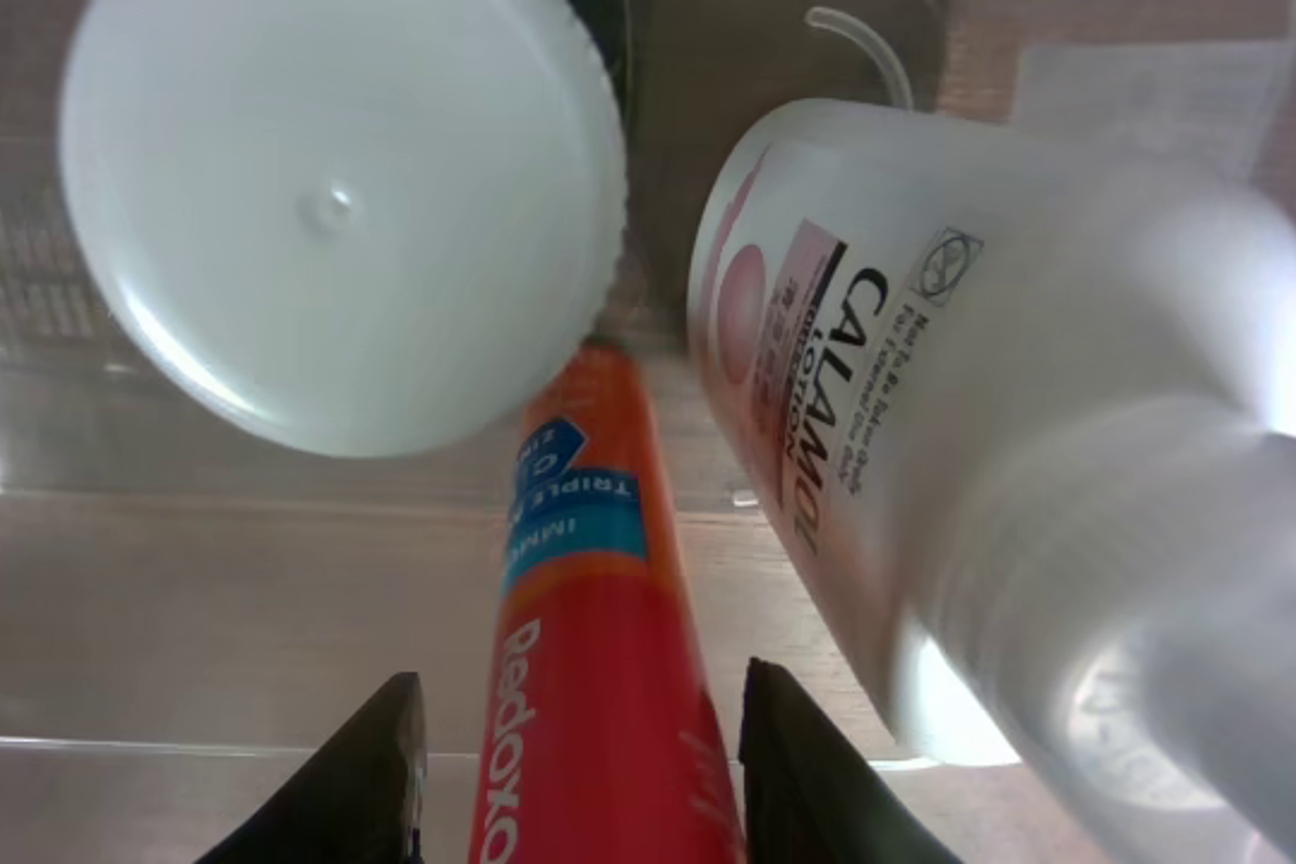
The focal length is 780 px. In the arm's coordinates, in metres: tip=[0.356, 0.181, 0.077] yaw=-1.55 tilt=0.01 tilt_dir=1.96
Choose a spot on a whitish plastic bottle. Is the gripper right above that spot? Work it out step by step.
Whitish plastic bottle: pixel (1006, 310)
Going straight down, the gripper lands at: (559, 425)
Offset right in the picture ≈ 0.035 m
Offset up in the picture ≈ 0.055 m
Picture right, in the arm's axes = (cos(yaw), sin(yaw)) = (cos(-1.55), sin(-1.55)) = (0.021, -1.000)
Picture up, in the arm's axes = (-sin(yaw), cos(yaw)) = (1.000, 0.021)
Move = offset right × picture right + offset up × picture up = 0.035 × (0.021, -1.000) + 0.055 × (1.000, 0.021) = (0.056, -0.034) m
Goal = tip + move = (0.356, 0.181) + (0.056, -0.034) = (0.412, 0.147) m
Distance to move = √(0.056² + (-0.034)²) = 0.066 m
Lined up (within 0.02 m)? 0.066 ≥ 0.02, so no
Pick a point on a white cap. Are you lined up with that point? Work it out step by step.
White cap: pixel (255, 142)
Going straight down, the gripper lands at: (559, 425)
Offset right in the picture ≈ -0.014 m
Offset up in the picture ≈ 0.068 m
Picture right, in the arm's axes = (cos(yaw), sin(yaw)) = (cos(-1.55), sin(-1.55)) = (0.021, -1.000)
Picture up, in the arm's axes = (-sin(yaw), cos(yaw)) = (1.000, 0.021)
Move = offset right × picture right + offset up × picture up = -0.014 × (0.021, -1.000) + 0.068 × (1.000, 0.021) = (0.068, 0.015) m
Goal = tip + move = (0.356, 0.181) + (0.068, 0.015) = (0.424, 0.196) m
Distance to move = √(0.068² + 0.015²) = 0.070 m
Lined up (within 0.02 m)? 0.070 ≥ 0.02, so no
